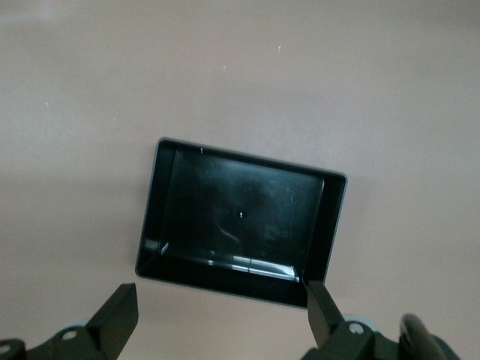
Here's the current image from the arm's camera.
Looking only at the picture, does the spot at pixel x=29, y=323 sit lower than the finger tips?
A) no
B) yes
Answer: B) yes
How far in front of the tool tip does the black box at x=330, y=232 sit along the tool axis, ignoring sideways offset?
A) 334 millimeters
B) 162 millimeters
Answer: A) 334 millimeters
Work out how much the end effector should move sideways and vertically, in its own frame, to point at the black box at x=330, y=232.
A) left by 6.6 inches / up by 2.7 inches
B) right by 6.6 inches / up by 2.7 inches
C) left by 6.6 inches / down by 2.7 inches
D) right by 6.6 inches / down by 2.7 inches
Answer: D) right by 6.6 inches / down by 2.7 inches
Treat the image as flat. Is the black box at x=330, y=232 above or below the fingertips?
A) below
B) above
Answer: B) above
